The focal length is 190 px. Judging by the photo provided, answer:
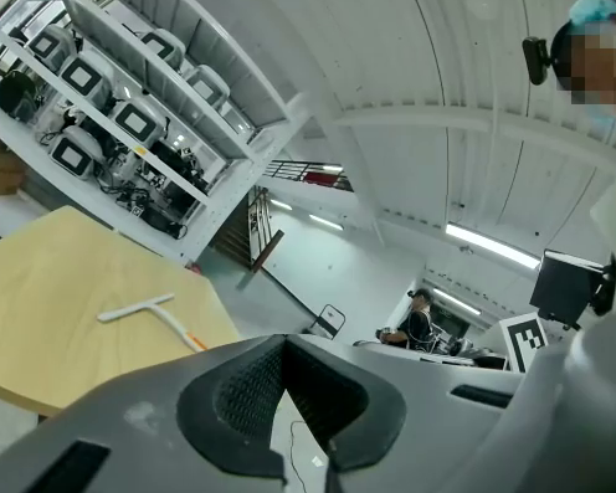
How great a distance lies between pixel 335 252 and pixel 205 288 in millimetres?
4515

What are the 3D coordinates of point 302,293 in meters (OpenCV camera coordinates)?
(-0.131, 1.236, 4.867)

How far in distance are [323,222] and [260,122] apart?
4.082 m

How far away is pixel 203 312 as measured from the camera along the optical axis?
47.1 cm

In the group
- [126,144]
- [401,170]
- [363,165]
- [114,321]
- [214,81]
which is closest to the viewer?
[114,321]

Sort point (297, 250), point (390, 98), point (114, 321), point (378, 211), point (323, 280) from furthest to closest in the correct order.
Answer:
point (297, 250), point (323, 280), point (378, 211), point (390, 98), point (114, 321)

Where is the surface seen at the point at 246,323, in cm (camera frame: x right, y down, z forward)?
(-80.0, 103.9, 232.7)

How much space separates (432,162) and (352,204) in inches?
87.73

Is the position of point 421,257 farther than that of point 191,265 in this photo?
Yes

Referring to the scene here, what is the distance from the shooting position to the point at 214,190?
148.9 centimetres

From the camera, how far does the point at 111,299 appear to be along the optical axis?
236 millimetres

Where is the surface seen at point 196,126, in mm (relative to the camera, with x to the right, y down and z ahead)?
(-849, -966, 1178)

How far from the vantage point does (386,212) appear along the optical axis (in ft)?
11.431

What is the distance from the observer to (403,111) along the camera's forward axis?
60.21 inches

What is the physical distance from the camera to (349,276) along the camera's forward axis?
14.868 feet

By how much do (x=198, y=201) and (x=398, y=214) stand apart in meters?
3.231

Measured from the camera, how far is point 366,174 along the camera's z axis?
291.2 cm

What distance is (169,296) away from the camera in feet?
1.298

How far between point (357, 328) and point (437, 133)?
3.667 meters

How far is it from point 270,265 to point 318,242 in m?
1.654

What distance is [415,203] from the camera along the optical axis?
2775 millimetres

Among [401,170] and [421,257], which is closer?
[401,170]

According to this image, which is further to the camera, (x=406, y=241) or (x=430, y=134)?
(x=406, y=241)
